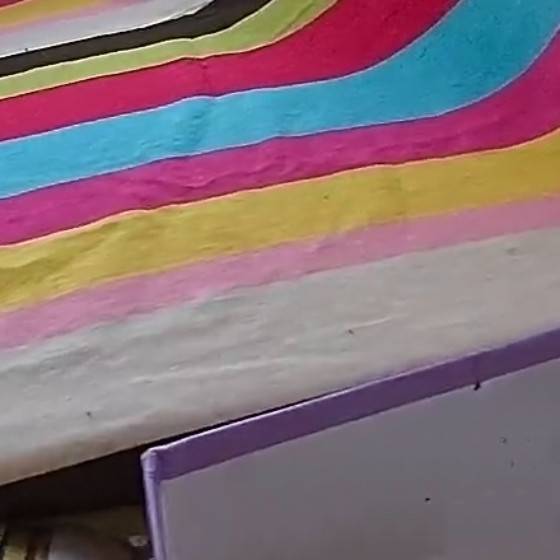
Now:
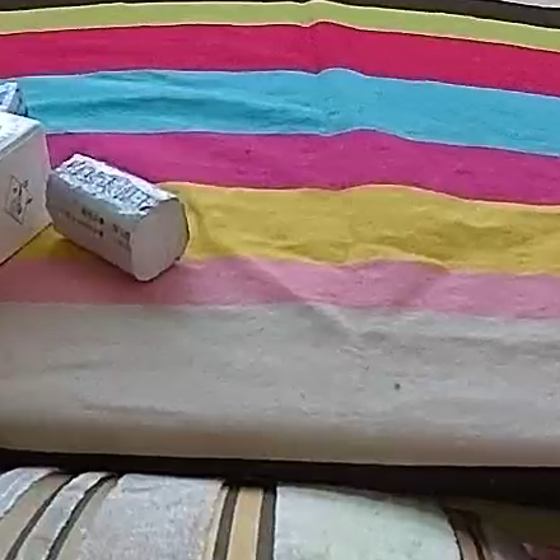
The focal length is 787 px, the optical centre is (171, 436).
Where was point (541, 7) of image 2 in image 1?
[139, 28]
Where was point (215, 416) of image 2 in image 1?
out of view
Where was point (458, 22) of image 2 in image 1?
[49, 72]
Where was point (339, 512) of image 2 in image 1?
out of view
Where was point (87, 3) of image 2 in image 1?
out of view
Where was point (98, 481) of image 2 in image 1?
out of view
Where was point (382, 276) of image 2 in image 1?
out of view
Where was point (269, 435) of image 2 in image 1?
out of view
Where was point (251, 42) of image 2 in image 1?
out of view
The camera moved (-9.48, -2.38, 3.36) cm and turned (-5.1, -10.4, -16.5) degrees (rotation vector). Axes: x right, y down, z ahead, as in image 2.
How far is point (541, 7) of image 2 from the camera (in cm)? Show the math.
Same point in image 1: (139, 28)
Lens distortion: too large to triangulate
Depth: about 43.3 cm
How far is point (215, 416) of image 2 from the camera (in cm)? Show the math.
Same point in image 1: out of view, so can't triangulate
Depth: about 22.5 cm
